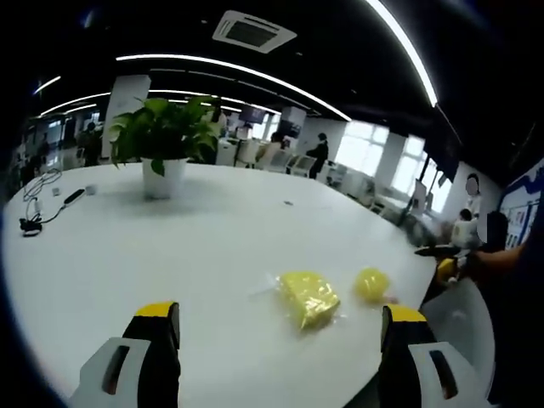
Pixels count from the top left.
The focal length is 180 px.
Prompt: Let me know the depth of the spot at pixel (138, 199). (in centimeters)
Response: About 40.2 cm.

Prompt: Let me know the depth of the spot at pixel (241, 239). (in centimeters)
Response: About 40.4 cm.

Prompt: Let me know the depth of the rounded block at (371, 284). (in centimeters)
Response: About 32.4 cm.

